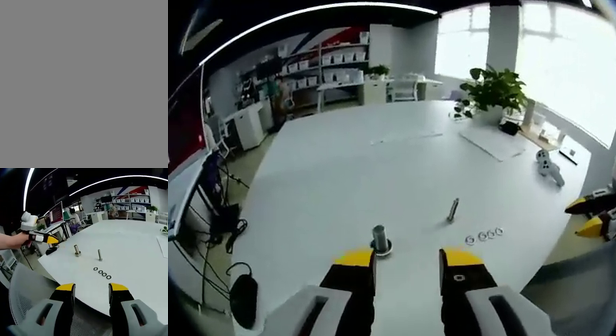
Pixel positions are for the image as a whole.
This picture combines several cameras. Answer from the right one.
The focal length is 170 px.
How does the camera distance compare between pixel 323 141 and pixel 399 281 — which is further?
pixel 323 141

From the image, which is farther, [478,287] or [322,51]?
[322,51]

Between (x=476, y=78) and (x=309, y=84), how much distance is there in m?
4.755

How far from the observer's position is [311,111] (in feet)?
13.099

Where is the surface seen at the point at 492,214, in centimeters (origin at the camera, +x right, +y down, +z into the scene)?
(22.6, 10.3, 31.8)

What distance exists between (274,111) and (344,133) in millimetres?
3523

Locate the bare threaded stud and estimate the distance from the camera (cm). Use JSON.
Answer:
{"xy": [453, 210], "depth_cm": 29.3}

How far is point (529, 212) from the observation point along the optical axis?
30.9 centimetres

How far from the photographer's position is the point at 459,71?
295.6 centimetres

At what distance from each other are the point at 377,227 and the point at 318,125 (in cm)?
75.5

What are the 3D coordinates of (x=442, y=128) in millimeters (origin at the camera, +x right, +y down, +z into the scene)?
(228, -182, 730)

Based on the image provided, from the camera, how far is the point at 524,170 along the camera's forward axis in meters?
0.463

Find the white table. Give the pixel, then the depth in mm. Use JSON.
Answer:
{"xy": [339, 165], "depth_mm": 485}

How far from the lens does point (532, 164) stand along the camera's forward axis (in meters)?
0.495

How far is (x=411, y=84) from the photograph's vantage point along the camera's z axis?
2833mm

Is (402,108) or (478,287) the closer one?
(478,287)

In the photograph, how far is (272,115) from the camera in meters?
2.908

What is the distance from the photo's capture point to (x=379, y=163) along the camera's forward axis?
1.606 ft

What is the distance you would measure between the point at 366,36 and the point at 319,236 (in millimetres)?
5418
